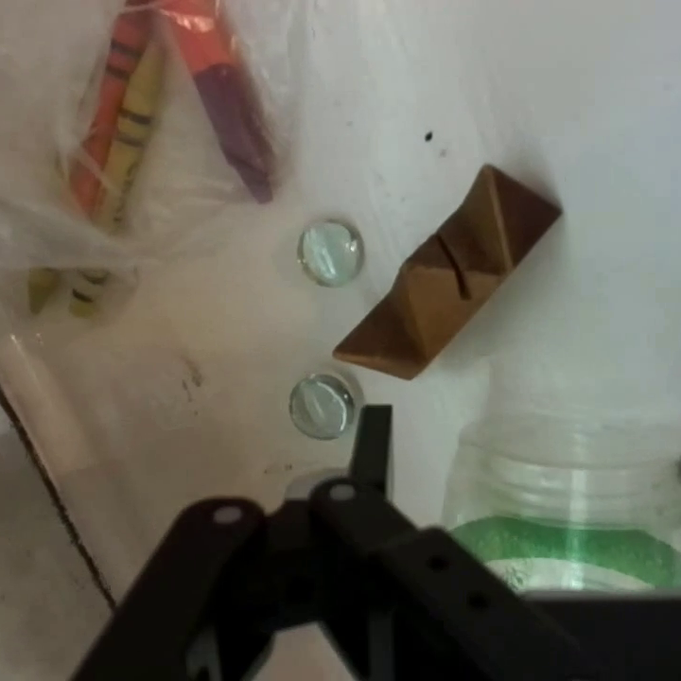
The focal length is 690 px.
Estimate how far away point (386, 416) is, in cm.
15.3
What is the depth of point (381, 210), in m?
0.18
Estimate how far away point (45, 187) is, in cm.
12.7
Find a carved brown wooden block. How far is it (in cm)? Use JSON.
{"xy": [457, 268], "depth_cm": 16.6}
